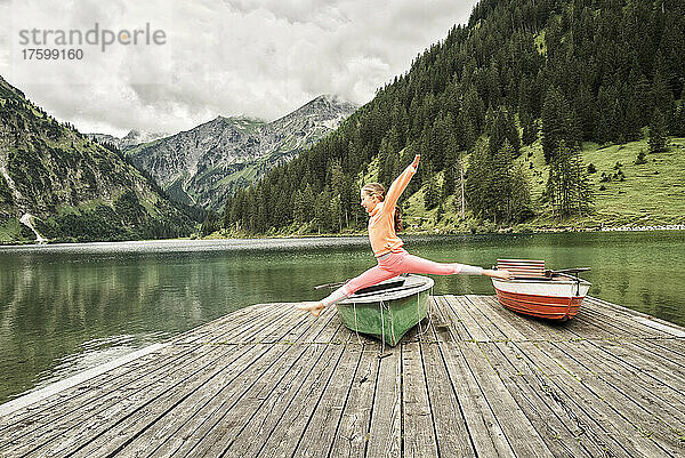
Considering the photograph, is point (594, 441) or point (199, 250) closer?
point (594, 441)

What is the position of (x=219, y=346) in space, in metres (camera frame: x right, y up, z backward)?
(-2.74, -2.62, -7.98)

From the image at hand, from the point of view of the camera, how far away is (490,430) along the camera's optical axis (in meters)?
3.99

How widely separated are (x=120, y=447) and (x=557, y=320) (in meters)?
8.99

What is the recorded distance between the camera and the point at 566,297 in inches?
324

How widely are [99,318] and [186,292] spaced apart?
685 cm

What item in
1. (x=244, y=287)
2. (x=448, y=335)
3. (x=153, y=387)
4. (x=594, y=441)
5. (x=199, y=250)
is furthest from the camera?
(x=199, y=250)

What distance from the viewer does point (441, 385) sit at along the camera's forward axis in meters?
5.29

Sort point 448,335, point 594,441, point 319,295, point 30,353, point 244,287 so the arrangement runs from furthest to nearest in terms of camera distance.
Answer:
point 244,287
point 319,295
point 30,353
point 448,335
point 594,441

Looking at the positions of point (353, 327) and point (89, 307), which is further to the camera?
point (89, 307)

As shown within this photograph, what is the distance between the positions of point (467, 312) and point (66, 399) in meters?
9.39

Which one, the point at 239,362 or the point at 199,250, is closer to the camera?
the point at 239,362

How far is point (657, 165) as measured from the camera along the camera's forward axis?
71.4 metres

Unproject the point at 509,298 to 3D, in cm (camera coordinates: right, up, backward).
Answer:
(469, -195, -1004)

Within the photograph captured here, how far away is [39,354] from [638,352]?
63.8 ft

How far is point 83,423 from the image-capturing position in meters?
4.46

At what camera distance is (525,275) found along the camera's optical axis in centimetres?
924

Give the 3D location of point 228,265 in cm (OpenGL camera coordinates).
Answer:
(-1371, -441, -4325)

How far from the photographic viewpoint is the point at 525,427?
402 cm

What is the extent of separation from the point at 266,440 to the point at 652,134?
101752 mm

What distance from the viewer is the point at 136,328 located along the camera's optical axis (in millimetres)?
17688

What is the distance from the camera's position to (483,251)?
41312 mm

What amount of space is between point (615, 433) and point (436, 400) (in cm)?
193
